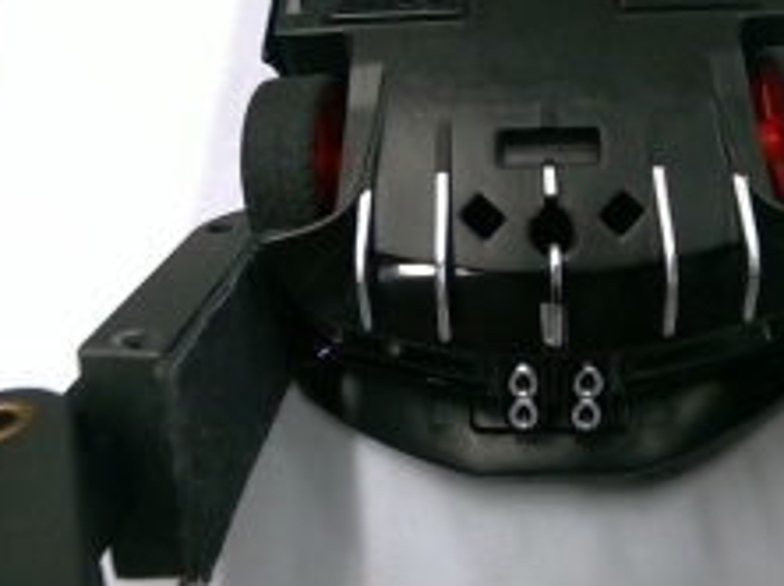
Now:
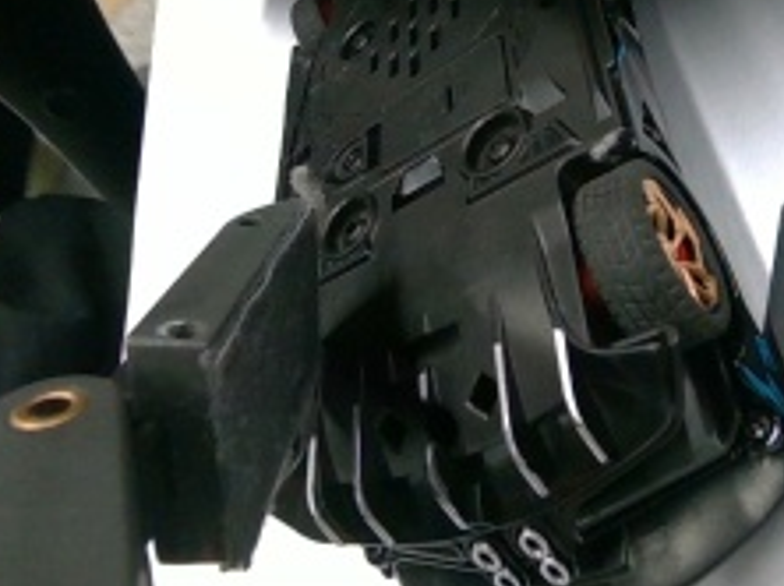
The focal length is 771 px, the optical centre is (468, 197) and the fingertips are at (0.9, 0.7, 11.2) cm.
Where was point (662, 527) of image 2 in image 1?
[669, 398]
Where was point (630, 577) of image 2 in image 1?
[630, 437]
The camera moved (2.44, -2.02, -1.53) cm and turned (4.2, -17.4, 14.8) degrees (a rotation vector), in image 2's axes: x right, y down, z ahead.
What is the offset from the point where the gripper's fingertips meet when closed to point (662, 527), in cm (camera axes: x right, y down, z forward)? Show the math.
Same point in image 1: (669, 398)
Lens distortion: small
With the camera's turn undone = (669, 398) rotated by (-4.2, 17.4, -14.8) degrees = (1020, 393)
Parallax in x = 1020 - 662 = 358 px
Pixels from centre = 1020 - 468 = 552 px
Depth = (focal length × move right - pixels from centre × move ahead) / parallax = (771 × 2.44 - 552 × (-1.53)) / 358 = (1881.24 - (-844.56)) / 358 = 2725.8 / 358 = 7.6 cm
Right of the camera = (x - centre x) × depth / focal length = (662 - 468) × 7.6 / 771 = 1.9 cm
Down from the camera = (y - centre y) × depth / focal length = (527 - 197) × 7.6 / 771 = 3.3 cm
From the fingertips = (right, down, depth) - fingertips = (1.9, 3.3, 7.6) - (0.9, 0.7, 11.2) = (1.0, 2.6, -3.6) cm
Would closing now pinch that exact spot? maybe
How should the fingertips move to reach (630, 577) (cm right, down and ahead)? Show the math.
Same point in image 1: (630, 437)
Lens distortion: small
With the camera's turn undone = (630, 437) rotated by (-4.2, 17.4, -14.8) degrees = (983, 447)
Parallax in x = 983 - 630 = 353 px
Pixels from centre = 983 - 468 = 515 px
Depth = (focal length × move right - pixels from centre × move ahead) / parallax = (771 × 2.44 - 515 × (-1.53)) / 353 = (1881.24 - (-787.95)) / 353 = 2669.19 / 353 = 7.6 cm
Right of the camera = (x - centre x) × depth / focal length = (630 - 468) × 7.6 / 771 = 1.6 cm
Down from the camera = (y - centre y) × depth / focal length = (577 - 197) × 7.6 / 771 = 3.7 cm
From the fingertips = (right, down, depth) - fingertips = (1.6, 3.7, 7.6) - (0.9, 0.7, 11.2) = (0.7, 3.0, -3.6) cm
Would closing now pinch that exact spot? no
